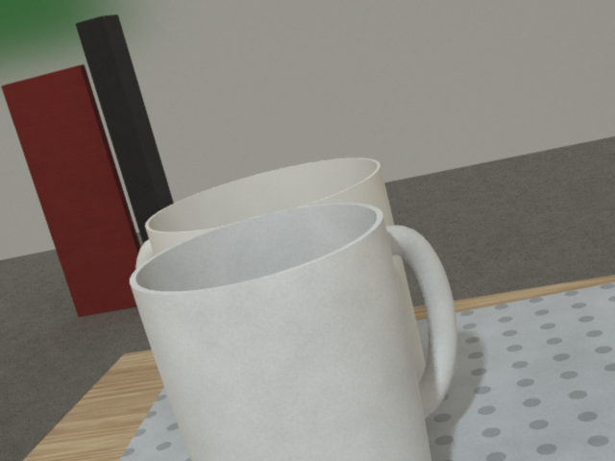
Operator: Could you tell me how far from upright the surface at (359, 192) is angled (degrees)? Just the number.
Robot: 0
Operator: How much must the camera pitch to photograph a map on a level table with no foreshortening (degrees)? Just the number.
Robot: 76
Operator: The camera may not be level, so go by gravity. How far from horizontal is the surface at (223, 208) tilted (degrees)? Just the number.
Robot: 90
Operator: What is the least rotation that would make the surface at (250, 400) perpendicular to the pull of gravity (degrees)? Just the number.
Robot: 88
